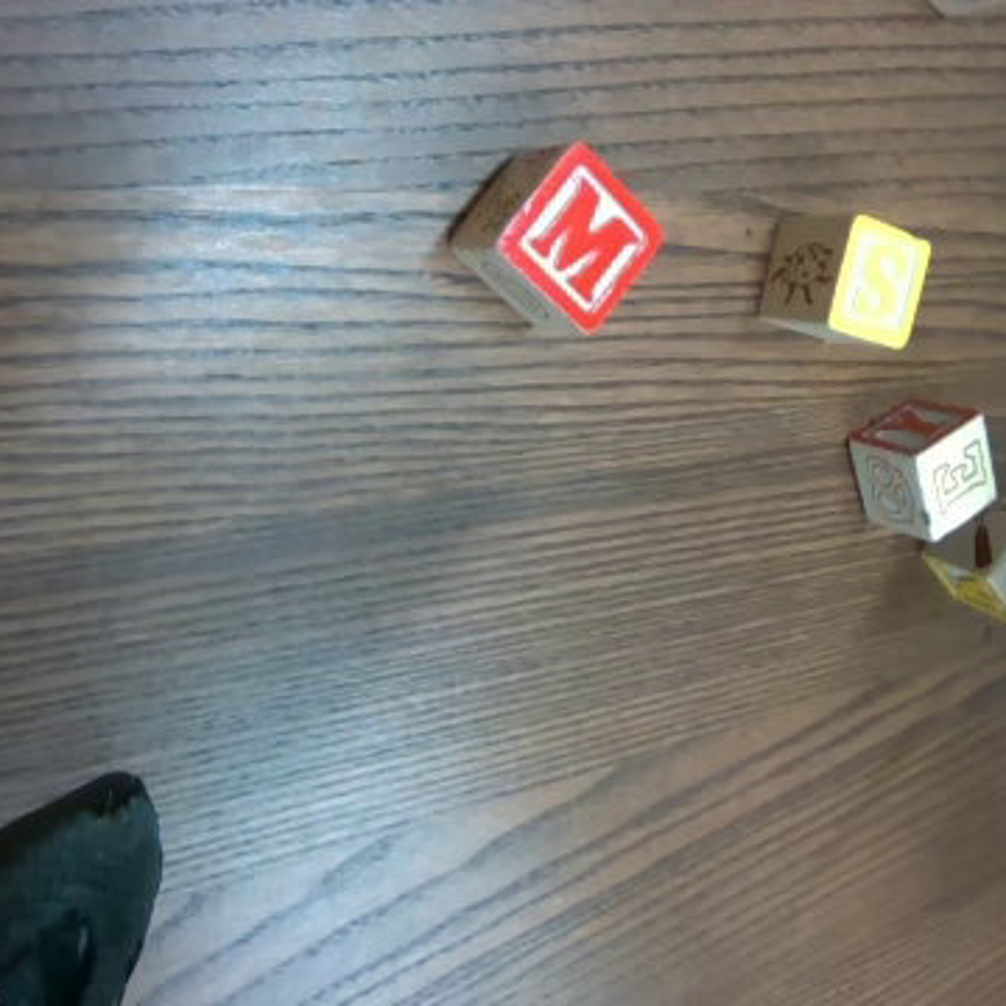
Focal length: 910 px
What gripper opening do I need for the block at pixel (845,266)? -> I'd say 4.1 centimeters.
